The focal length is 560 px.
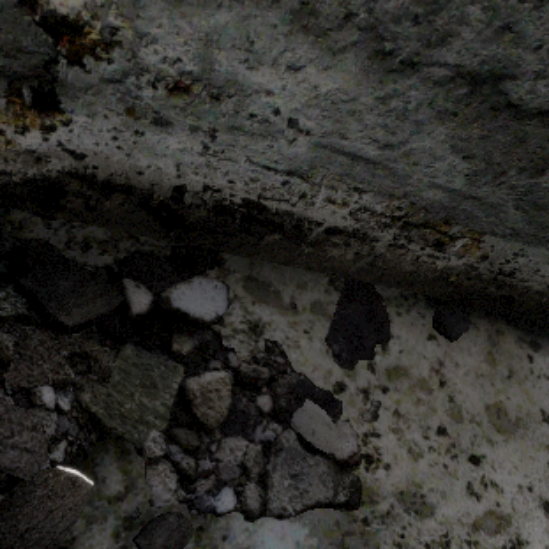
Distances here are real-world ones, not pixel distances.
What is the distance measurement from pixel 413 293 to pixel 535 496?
2.93 feet

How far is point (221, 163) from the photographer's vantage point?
181cm

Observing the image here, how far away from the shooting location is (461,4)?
1366 millimetres

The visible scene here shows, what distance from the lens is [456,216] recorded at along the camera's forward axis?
2.05 meters

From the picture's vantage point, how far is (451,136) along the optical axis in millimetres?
1730

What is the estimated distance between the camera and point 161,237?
211 centimetres

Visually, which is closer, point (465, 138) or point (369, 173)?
point (465, 138)

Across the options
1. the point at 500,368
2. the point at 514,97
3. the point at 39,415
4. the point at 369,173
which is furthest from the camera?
the point at 500,368

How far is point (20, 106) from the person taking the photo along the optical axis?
1.61 m

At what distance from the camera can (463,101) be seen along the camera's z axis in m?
1.62

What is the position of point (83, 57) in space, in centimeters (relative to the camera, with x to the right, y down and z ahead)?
(-50, -58, 148)

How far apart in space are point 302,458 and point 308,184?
2.93 ft

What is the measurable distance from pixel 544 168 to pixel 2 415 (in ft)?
5.82

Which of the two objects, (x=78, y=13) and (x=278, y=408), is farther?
(x=278, y=408)

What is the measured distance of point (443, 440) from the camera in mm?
2102

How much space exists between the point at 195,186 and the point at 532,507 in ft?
5.49

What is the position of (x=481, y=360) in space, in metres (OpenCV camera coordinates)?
(0.88, 0.36, 2.39)

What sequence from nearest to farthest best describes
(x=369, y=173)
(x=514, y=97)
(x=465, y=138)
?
1. (x=514, y=97)
2. (x=465, y=138)
3. (x=369, y=173)

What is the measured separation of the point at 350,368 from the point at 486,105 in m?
1.04

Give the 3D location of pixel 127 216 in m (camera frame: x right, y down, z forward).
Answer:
(-0.51, -0.21, 2.01)

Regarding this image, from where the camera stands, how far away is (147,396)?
1771 millimetres

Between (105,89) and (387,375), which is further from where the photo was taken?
(387,375)

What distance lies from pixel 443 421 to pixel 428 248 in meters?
0.66
